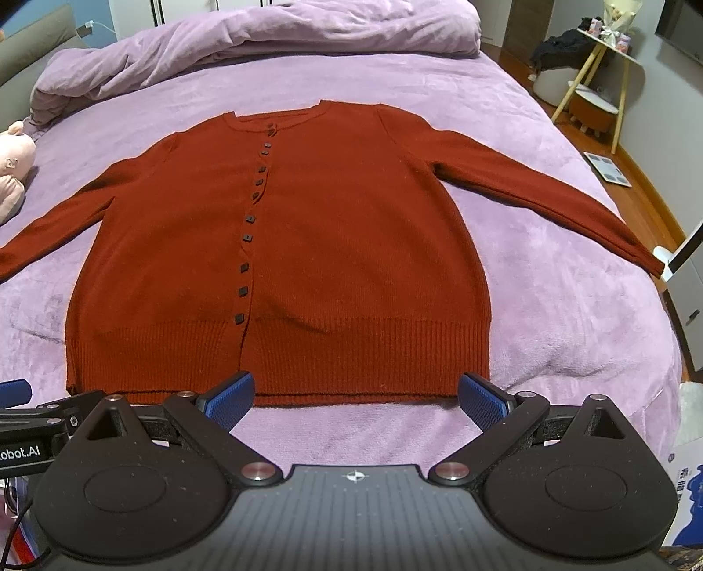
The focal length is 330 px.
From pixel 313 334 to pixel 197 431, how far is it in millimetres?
209

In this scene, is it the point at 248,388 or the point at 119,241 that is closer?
the point at 248,388

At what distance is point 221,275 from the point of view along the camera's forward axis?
0.307 meters

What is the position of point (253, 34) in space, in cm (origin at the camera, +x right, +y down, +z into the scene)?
(-28.8, -74.4, 66.2)

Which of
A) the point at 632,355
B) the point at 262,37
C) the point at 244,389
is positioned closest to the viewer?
the point at 244,389

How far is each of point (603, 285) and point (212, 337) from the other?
0.432 m

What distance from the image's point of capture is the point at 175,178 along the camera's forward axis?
40.7 centimetres

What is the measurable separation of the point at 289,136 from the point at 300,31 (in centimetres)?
52.8

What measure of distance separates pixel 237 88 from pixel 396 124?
0.409m

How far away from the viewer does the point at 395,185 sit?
1.260ft

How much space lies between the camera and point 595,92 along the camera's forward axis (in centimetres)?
136.2

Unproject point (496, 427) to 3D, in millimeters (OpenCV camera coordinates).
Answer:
(35, 32, 71)

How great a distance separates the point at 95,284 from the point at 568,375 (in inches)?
21.13

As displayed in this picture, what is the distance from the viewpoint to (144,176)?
421 mm

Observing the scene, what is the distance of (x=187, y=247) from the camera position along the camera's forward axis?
331 millimetres

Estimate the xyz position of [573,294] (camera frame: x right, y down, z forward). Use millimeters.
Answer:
(234, -5, 297)

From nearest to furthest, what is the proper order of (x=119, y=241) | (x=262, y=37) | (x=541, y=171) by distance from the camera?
(x=119, y=241)
(x=541, y=171)
(x=262, y=37)

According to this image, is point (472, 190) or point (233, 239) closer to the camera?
point (233, 239)

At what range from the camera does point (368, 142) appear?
0.442 metres

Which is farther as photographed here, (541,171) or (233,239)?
(541,171)

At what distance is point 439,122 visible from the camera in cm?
49.1

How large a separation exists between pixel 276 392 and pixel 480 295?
0.203 metres

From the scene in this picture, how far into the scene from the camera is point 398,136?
1.477 feet
